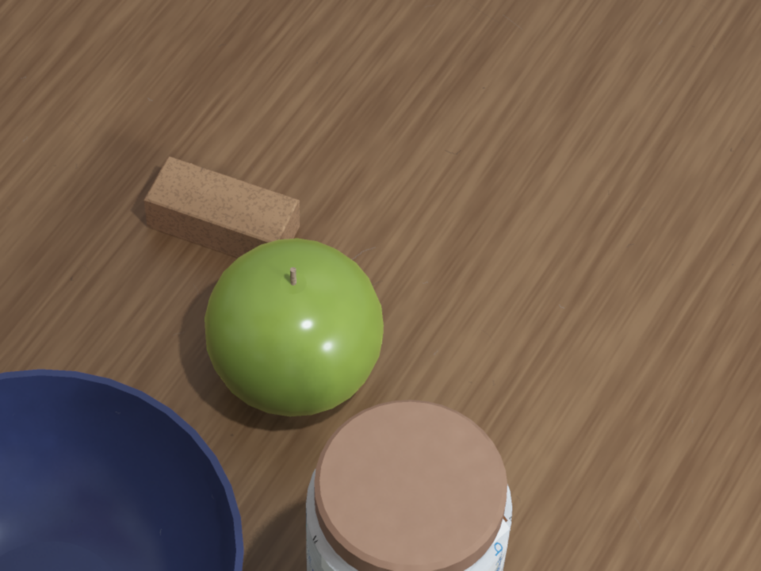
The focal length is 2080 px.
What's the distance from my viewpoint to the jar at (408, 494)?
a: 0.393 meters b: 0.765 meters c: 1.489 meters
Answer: b
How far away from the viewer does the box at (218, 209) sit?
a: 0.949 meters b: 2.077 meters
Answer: a
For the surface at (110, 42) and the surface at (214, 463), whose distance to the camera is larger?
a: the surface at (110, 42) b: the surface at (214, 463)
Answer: a
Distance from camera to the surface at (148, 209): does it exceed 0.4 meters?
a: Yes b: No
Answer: a
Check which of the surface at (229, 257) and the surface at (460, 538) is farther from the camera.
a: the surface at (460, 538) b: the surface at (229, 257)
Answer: b
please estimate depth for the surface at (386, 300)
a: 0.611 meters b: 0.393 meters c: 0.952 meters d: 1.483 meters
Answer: c
